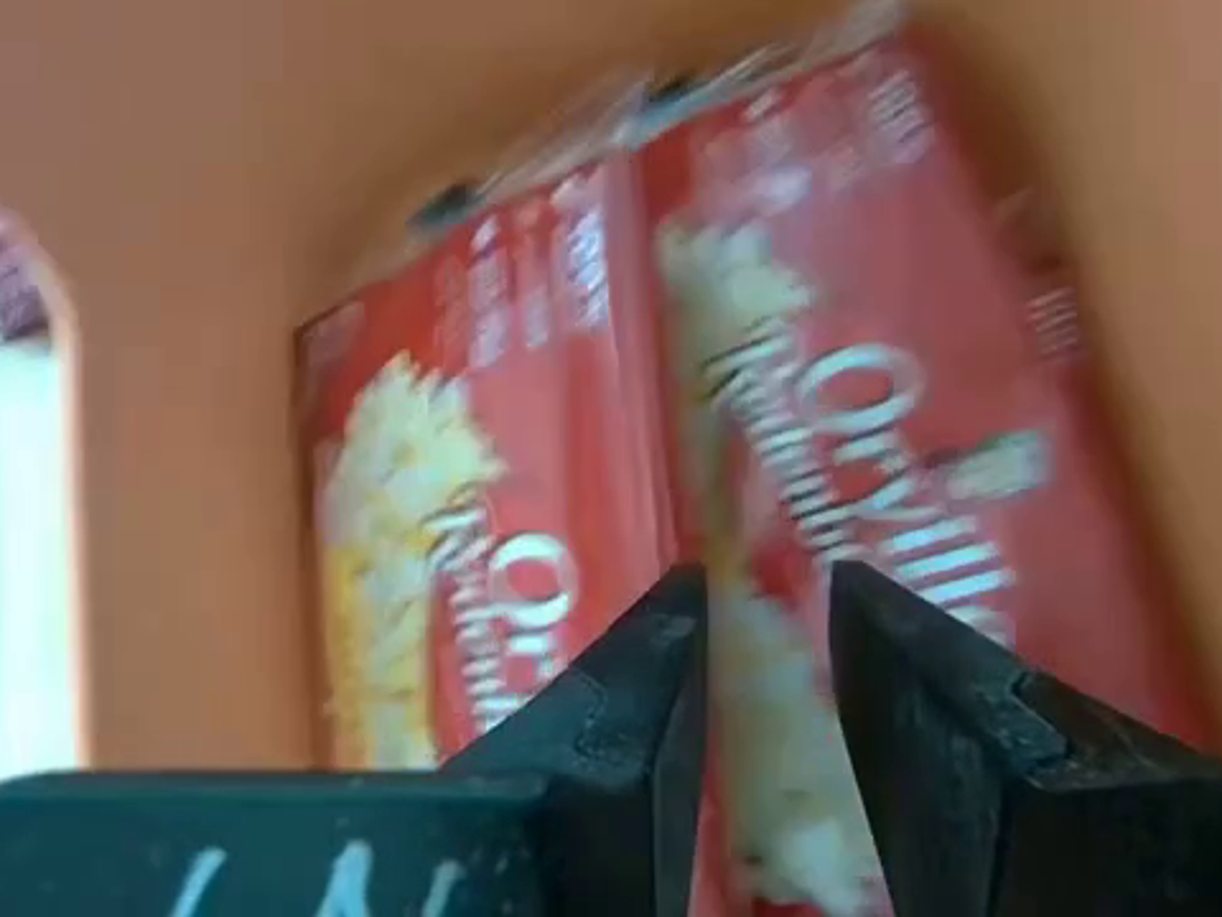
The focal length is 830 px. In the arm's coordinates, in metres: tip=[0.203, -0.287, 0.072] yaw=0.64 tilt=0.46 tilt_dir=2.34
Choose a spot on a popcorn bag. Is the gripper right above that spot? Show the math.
Popcorn bag: pixel (894, 459)
Going straight down, the gripper lands at: (770, 602)
Offset right in the image: about 0.020 m
Offset up in the image: about 0.021 m
Image right, in the arm's axes = (cos(yaw), sin(yaw)) = (cos(0.64), sin(0.64)) = (0.802, 0.597)
Image up, in the arm's axes = (-sin(yaw), cos(yaw)) = (-0.597, 0.802)
Move = offset right * image right + offset up * image up = 0.020 * (0.802, 0.597) + 0.021 * (-0.597, 0.802) = (0.004, 0.029) m
Target = tip + move = (0.203, -0.287) + (0.004, 0.029) = (0.207, -0.258) m
Length of the move = sqrt(0.004^2 + 0.029^2) = 0.029 m
Lined up (within 0.02 m)? 0.029 >= 0.02, so no
